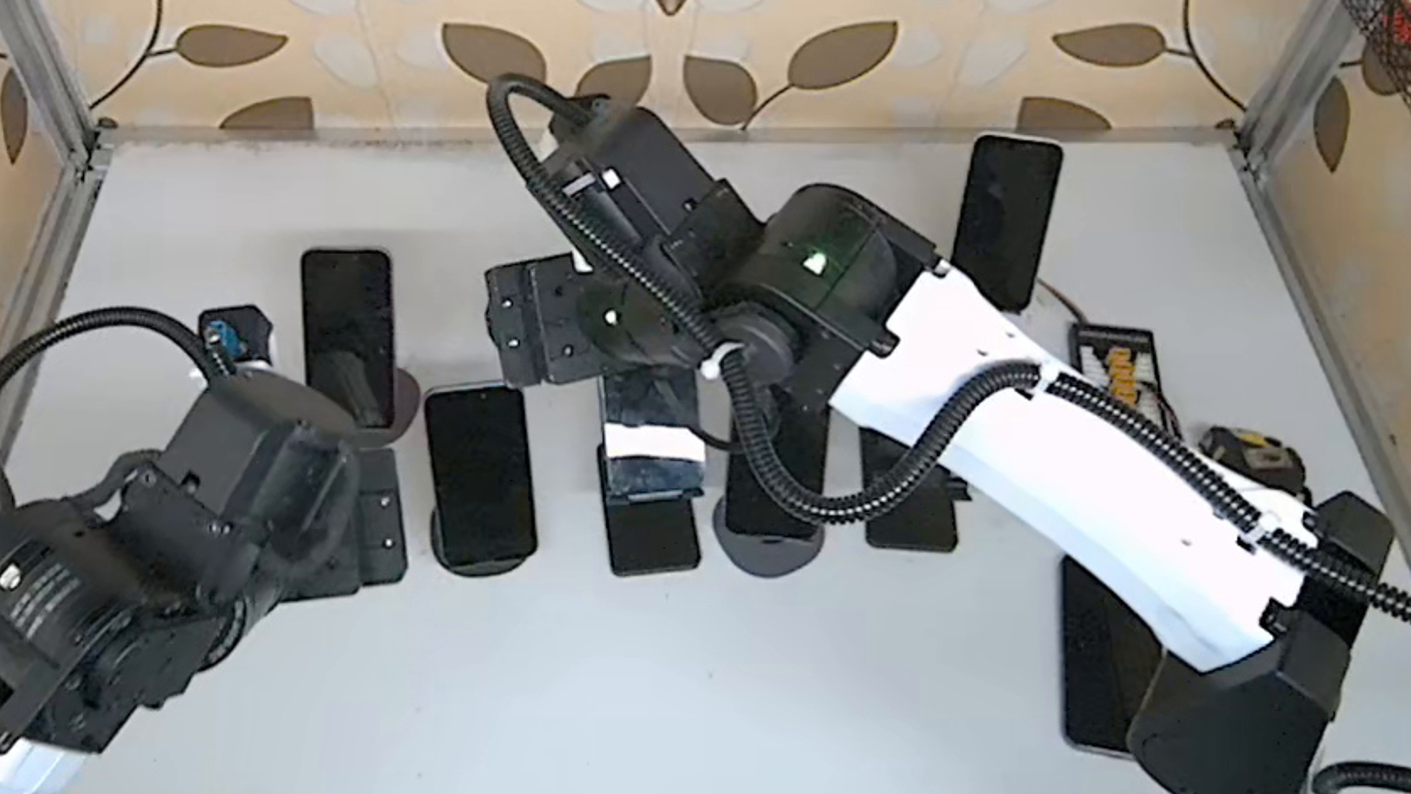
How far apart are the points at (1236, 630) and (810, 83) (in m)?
0.83
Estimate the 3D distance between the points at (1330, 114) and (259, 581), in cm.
109.1
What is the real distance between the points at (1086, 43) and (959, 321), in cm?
78.4
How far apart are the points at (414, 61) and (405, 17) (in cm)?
5.1
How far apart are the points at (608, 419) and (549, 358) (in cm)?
26.5
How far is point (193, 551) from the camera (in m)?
0.48
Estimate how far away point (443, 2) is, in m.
1.14
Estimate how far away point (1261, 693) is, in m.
0.44
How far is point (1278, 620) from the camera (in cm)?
45.0
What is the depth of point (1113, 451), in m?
0.48
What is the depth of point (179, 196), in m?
1.20
